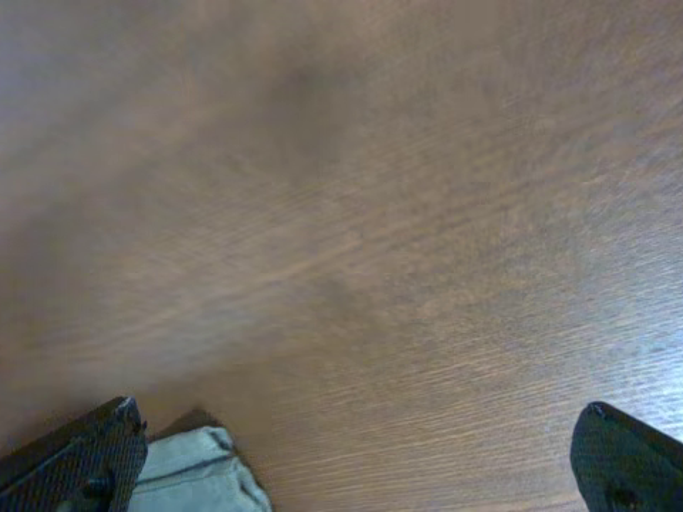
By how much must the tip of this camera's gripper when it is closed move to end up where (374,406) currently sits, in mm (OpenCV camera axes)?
(15, 47, 157)

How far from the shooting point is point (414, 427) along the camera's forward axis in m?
0.246

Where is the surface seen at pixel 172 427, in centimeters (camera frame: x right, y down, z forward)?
(-10.8, 11.0, 30.0)

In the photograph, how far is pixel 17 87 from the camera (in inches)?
11.81

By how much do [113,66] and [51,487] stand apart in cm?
26.8

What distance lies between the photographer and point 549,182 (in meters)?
0.207

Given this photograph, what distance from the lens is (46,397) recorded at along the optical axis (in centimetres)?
33.4

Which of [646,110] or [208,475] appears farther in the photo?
[208,475]

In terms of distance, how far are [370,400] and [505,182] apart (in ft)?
0.440

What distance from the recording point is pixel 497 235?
0.218m

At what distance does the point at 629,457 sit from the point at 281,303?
203 mm

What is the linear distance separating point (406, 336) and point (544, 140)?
0.116 m

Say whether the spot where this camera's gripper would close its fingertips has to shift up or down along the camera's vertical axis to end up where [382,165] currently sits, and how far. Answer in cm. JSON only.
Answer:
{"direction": "up", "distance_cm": 8.0}

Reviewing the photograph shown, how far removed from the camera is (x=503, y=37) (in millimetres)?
204

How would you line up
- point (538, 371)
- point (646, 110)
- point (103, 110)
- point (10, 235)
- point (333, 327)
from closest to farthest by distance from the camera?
1. point (646, 110)
2. point (538, 371)
3. point (333, 327)
4. point (103, 110)
5. point (10, 235)

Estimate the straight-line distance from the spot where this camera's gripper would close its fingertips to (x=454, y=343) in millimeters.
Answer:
148

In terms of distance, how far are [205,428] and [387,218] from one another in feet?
0.580

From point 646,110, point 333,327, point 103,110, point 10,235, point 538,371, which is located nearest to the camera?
point 646,110

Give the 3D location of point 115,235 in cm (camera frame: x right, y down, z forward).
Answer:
(-14.0, -1.3, 29.2)

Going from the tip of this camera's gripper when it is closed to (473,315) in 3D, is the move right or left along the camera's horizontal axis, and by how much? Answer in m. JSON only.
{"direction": "right", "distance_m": 0.062}

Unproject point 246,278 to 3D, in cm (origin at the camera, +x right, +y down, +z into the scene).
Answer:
(-5.3, 1.3, 26.6)

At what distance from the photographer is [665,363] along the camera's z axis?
0.662ft

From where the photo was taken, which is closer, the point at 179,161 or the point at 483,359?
the point at 483,359

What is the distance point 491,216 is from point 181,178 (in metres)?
0.174

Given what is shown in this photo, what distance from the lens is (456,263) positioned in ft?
0.741

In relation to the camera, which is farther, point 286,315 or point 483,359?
point 286,315

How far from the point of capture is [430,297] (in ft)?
0.763
